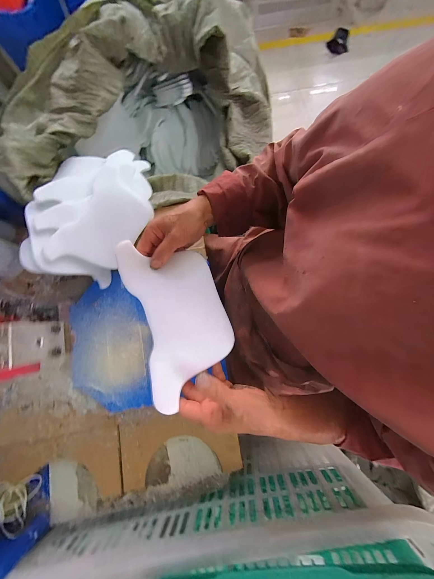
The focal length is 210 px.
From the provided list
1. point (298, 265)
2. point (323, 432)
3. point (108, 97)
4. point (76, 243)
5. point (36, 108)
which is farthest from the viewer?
point (36, 108)

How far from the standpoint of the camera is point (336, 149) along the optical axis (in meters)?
0.21

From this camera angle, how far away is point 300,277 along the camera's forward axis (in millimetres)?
251

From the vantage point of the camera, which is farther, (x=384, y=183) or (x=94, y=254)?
(x=94, y=254)

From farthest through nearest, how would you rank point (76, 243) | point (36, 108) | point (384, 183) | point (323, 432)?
point (36, 108)
point (76, 243)
point (323, 432)
point (384, 183)

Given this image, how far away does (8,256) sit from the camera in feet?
1.49

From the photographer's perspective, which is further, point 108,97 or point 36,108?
point 36,108

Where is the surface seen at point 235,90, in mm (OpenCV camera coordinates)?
(56, -589, 630)

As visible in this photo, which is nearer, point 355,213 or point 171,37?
point 355,213

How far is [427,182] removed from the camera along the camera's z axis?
0.16 metres

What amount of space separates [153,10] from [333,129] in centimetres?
80.0

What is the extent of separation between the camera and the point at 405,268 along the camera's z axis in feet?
0.55

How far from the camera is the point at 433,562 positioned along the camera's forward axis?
1.070 feet

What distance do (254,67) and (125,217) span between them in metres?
0.74

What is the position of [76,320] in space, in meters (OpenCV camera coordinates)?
(-0.317, 0.069, 0.480)

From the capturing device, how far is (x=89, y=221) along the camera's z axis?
44.6 centimetres

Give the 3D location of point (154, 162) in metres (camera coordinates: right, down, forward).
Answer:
(-0.222, -0.449, 0.757)

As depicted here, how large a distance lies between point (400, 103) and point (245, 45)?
32.22 inches

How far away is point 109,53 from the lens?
536mm

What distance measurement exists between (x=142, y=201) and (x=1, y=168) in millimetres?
261

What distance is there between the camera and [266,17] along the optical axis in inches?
58.11

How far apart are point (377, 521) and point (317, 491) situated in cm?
12.3

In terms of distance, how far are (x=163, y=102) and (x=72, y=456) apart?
1.02 metres
